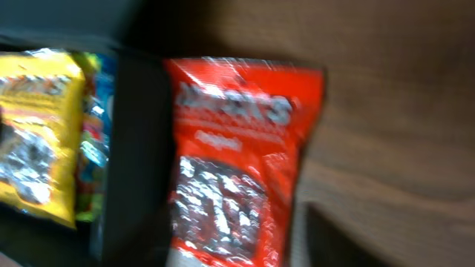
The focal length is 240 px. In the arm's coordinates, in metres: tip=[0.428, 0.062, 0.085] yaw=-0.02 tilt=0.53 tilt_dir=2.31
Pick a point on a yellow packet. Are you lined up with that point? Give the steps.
Yellow packet: at (41, 77)
Spot straight below the gripper: (277, 178)
Gap right in the picture ≈ -0.219 m
Gap up in the picture ≈ 0.078 m
Picture right, in the arm's axes = (cos(yaw), sin(yaw)) = (cos(-0.02), sin(-0.02)) = (1.000, -0.020)
Picture up, in the arm's axes = (-sin(yaw), cos(yaw)) = (0.020, 1.000)
Move = gap right × picture right + gap up × picture up = -0.219 × (1.000, -0.020) + 0.078 × (0.020, 1.000) = (-0.217, 0.082) m
New position = tip + move = (0.428, 0.062) + (-0.217, 0.082) = (0.211, 0.144) m
Distance to move = √((-0.217)² + 0.082²) = 0.232 m
Lined up (within 0.02 m)? 0.232 ≥ 0.02, so no
